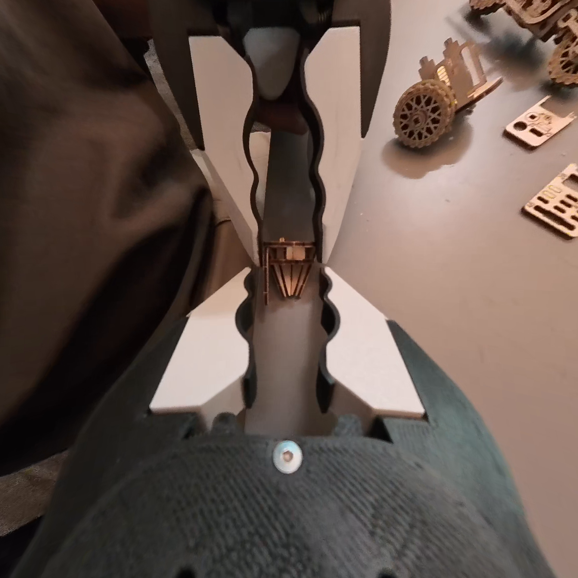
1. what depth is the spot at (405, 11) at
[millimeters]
197 millimeters
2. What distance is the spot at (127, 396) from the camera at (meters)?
0.065 meters
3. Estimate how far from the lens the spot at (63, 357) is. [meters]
0.165 meters
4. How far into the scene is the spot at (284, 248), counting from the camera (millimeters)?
147 millimeters
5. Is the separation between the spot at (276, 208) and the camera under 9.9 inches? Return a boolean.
True
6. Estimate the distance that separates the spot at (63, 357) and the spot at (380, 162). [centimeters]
25.5 centimeters
